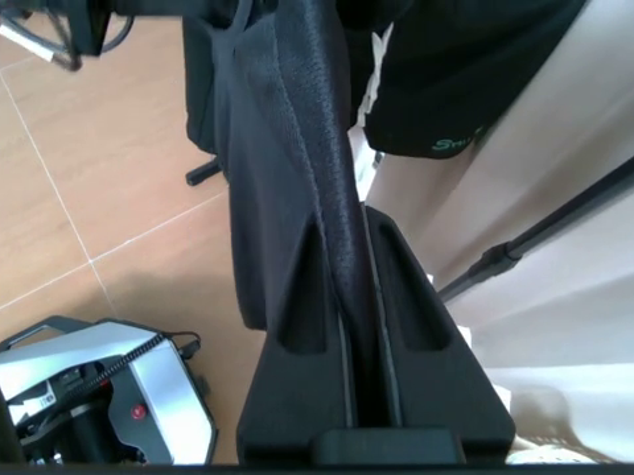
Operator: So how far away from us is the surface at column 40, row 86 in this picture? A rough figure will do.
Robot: 1.4 meters
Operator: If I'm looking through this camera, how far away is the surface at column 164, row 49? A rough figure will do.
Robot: 1.5 meters
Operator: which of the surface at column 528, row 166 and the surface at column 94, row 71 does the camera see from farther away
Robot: the surface at column 94, row 71
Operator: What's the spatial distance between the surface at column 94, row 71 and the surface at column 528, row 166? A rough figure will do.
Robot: 1.4 meters
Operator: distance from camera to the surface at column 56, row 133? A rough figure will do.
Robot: 1.3 meters
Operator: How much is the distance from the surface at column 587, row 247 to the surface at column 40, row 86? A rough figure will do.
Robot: 1.6 meters
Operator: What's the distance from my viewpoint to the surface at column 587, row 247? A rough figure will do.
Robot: 0.7 meters
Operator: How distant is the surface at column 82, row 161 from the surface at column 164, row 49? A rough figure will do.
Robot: 0.5 meters
